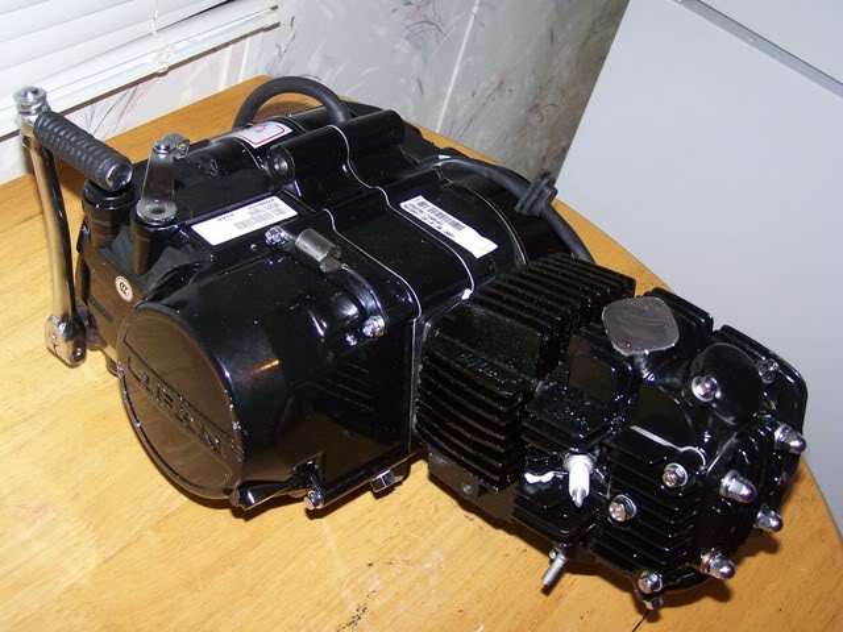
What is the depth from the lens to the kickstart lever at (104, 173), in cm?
75.6
